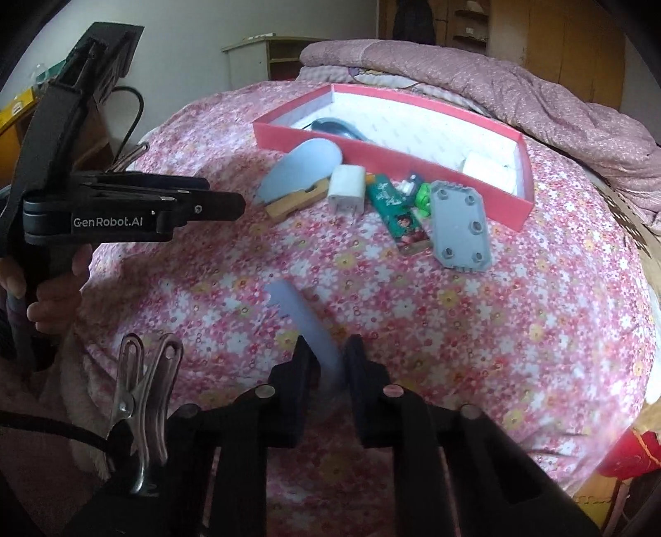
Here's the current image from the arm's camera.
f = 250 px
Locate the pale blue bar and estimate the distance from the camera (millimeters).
x=304, y=320, 118 mm
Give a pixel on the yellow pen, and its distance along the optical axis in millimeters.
This image doesn't seem to have a yellow pen in it.
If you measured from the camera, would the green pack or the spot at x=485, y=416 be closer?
That would be the spot at x=485, y=416.
